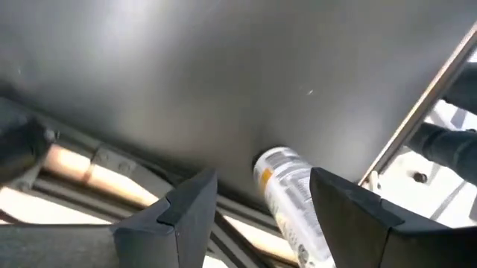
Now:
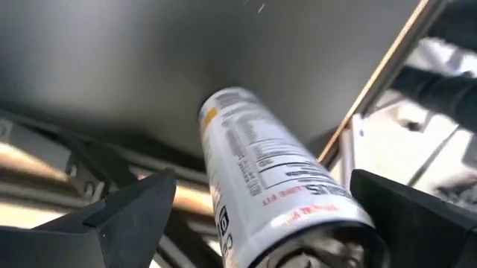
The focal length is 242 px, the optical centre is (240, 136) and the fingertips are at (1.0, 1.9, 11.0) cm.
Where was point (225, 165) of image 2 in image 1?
[293, 216]
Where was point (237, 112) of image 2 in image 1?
[288, 172]
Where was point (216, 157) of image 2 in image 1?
[283, 210]
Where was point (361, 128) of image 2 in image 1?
[378, 181]
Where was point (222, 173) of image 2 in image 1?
[292, 222]
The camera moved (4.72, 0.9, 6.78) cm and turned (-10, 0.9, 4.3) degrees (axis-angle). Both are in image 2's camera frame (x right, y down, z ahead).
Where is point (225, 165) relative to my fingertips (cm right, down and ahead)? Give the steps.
Match in image 1: (293, 216)
Lens distortion: small
Without the rotation = (293, 216) rotated by (10, -0.9, -4.3) degrees = (291, 167)
Disparity in x = 291 - 225 = 66 px
Pixels from centre = 291 - 240 = 51 px
Depth = (focal length * move right - pixels from centre * move ahead) / disparity = (242 * 4.72 - 51 * 6.78) / 66 = (1142.24 - 345.78) / 66 = 796.46 / 66 = 12.1 cm
Right of the camera = (x - centre x) * depth / focal length = (225 - 240) * 12.1 / 242 = -0.8 cm
Down from the camera = (y - centre y) * depth / focal length = (165 - 136) * 12.1 / 242 = 1.4 cm
Offset = (right, down, depth) - fingertips = (-0.8, 1.4, 12.1) - (1.0, 1.9, 11.0) = (-1.8, -0.5, 1.1) cm
Between the fingers? maybe
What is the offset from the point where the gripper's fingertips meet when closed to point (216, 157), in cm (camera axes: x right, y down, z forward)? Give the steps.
Match in image 1: (283, 210)
Lens distortion: small
Without the rotation = (283, 210) rotated by (10, -0.9, -4.3) degrees = (281, 163)
Disparity in x = 281 - 216 = 65 px
Pixels from centre = 281 - 240 = 41 px
Depth = (focal length * move right - pixels from centre * move ahead) / disparity = (242 * 4.72 - 41 * 6.78) / 65 = (1142.24 - 277.98) / 65 = 864.26 / 65 = 13.3 cm
Right of the camera = (x - centre x) * depth / focal length = (216 - 240) * 13.3 / 242 = -1.3 cm
Down from the camera = (y - centre y) * depth / focal length = (157 - 136) * 13.3 / 242 = 1.2 cm
Offset = (right, down, depth) - fingertips = (-1.3, 1.2, 13.3) - (1.0, 1.9, 11.0) = (-2.3, -0.7, 2.3) cm
Between the fingers? no
